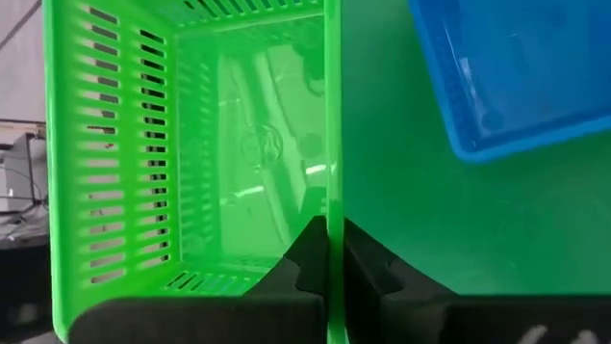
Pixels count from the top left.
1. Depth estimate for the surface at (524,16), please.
0.181 m
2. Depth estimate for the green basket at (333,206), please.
0.087 m
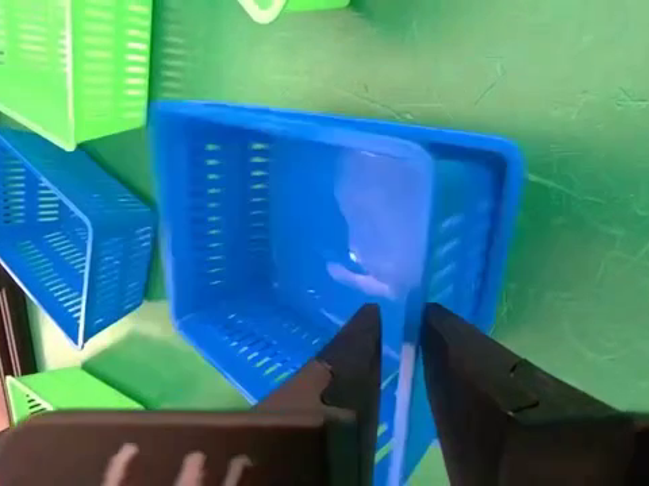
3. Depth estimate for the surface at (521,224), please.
0.174 m
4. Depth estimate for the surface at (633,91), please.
0.142 m
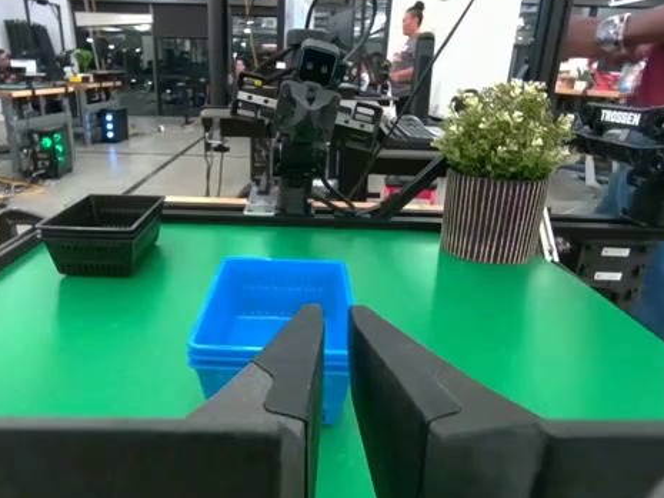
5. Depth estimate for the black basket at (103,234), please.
0.505 m
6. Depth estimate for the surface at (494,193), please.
0.624 m
